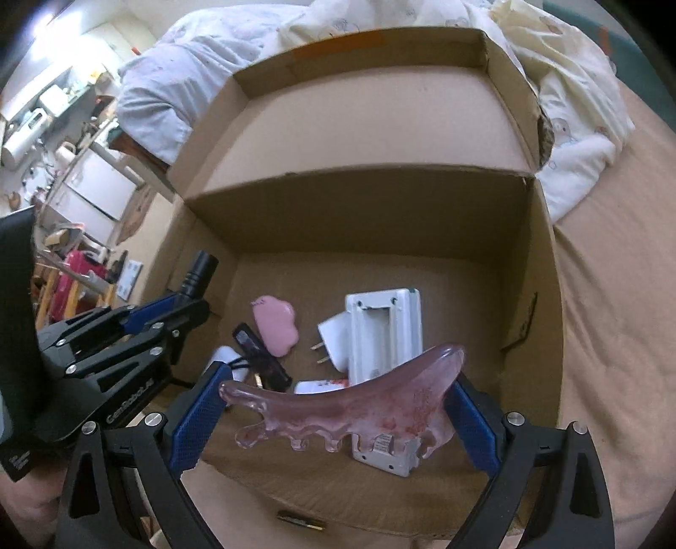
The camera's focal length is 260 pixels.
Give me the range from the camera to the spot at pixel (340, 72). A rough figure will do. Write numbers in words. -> Twenty-one centimetres
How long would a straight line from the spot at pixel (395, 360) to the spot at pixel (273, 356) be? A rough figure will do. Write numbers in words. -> Twelve centimetres
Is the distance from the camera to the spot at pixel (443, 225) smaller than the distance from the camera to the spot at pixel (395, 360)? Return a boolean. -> False
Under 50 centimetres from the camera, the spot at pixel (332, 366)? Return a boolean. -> True
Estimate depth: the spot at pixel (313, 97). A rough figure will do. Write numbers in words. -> Twenty centimetres
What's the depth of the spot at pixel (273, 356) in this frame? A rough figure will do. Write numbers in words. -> Twenty-two centimetres
